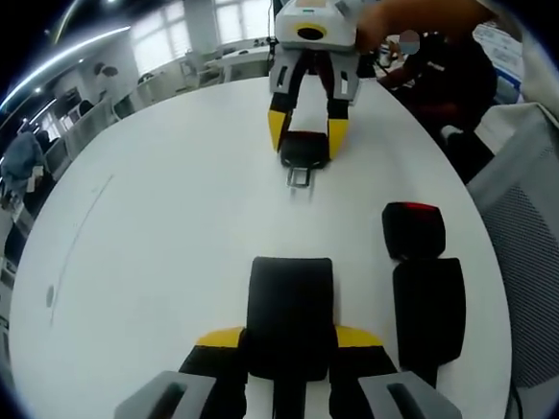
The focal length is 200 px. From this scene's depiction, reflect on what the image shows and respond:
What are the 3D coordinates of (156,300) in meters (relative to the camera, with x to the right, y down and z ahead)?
(-0.107, 0.075, 0.138)

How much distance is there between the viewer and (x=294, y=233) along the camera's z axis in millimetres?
169

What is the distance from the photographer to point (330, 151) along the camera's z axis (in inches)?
8.37

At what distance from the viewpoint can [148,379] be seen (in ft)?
0.305

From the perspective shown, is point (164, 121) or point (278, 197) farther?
point (164, 121)

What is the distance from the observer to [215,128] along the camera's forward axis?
0.310 metres

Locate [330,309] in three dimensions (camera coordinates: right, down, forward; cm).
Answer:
(2.7, 5.2, 9.5)

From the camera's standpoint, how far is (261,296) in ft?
0.330

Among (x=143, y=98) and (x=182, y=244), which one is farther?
(x=143, y=98)

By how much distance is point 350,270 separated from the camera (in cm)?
14.3

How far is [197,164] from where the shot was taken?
249mm

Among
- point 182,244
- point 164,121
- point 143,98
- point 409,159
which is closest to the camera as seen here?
point 182,244

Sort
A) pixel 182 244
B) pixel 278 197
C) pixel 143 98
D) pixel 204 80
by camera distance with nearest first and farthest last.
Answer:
pixel 182 244 < pixel 278 197 < pixel 204 80 < pixel 143 98

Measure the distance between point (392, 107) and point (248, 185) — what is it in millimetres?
350

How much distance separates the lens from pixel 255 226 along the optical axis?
177mm

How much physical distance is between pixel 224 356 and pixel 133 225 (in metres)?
0.201

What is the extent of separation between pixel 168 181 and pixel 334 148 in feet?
0.677

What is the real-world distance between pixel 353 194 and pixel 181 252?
17.3cm

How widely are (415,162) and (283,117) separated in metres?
0.176

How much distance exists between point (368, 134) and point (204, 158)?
0.762 feet

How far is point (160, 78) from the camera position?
281.6 centimetres

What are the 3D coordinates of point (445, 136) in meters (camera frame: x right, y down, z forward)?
(0.620, -0.298, 0.547)

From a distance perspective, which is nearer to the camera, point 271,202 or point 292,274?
point 292,274
